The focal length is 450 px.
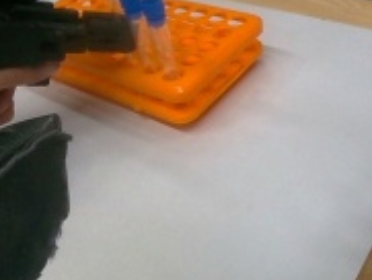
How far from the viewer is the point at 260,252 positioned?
0.278 metres

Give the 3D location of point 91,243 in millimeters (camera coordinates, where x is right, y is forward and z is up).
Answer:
(-61, 312, -68)

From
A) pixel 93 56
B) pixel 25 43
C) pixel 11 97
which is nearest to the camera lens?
pixel 25 43

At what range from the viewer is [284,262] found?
0.269m

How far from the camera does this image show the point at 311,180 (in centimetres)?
30.8

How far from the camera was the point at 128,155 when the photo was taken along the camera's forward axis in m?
0.368

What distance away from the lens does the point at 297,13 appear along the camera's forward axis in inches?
20.43

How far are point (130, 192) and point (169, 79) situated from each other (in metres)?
0.091

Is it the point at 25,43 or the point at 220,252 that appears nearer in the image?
the point at 220,252

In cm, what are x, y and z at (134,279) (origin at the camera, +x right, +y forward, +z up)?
(-3.0, 28.6, -8.4)

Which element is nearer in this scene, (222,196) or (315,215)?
(315,215)

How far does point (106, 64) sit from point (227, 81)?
0.105m

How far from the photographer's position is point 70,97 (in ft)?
1.466

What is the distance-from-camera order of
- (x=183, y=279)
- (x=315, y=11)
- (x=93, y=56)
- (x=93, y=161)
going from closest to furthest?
(x=183, y=279) → (x=93, y=161) → (x=93, y=56) → (x=315, y=11)

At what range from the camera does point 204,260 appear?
283 millimetres

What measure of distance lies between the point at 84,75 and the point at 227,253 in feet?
0.734

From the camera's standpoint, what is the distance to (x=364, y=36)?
42.2cm

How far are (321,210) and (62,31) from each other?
213 mm

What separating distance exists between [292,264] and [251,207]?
0.167 ft

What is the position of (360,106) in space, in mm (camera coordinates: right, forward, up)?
(144, 352, 28)

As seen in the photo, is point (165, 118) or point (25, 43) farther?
point (165, 118)

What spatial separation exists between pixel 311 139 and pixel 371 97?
69 mm

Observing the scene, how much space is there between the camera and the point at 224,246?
0.942ft
